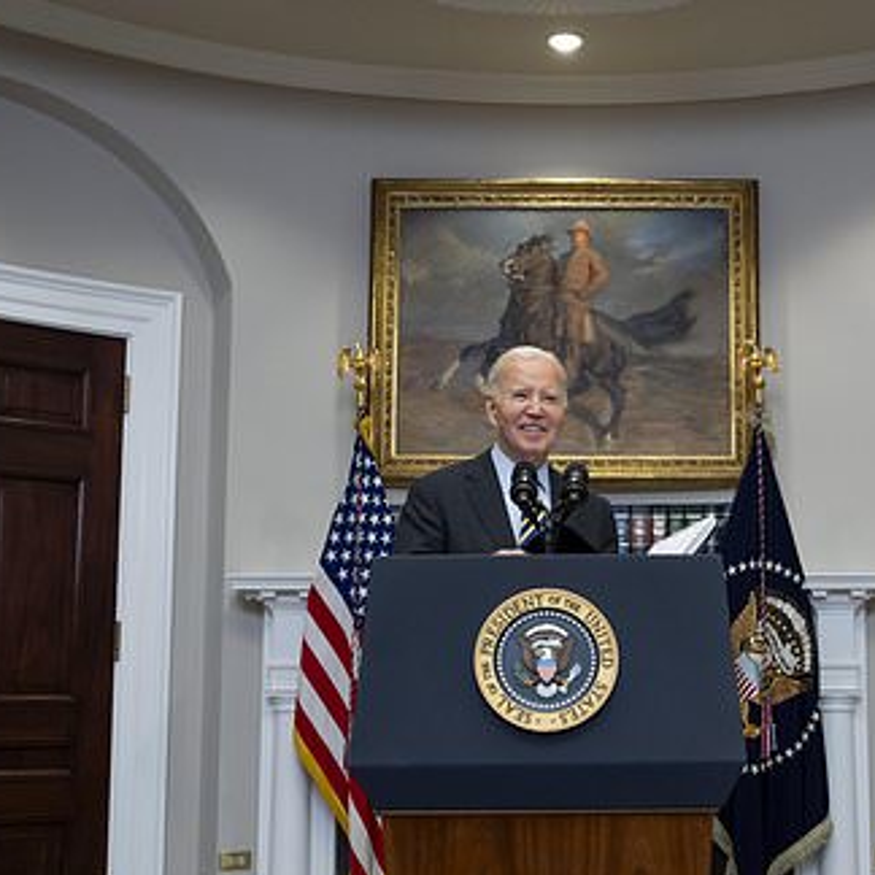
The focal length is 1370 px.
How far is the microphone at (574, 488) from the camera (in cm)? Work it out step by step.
Edge pixels: (573, 462), (569, 515)
True size parallel to the image plane: about 9.8 cm
Size in pixels = sqrt((573 - 569)^2 + (515 - 462)^2) = 53 px
Distance = focal length * true size / size in pixels = 1370 * 9.8 / 53 = 253.3 cm
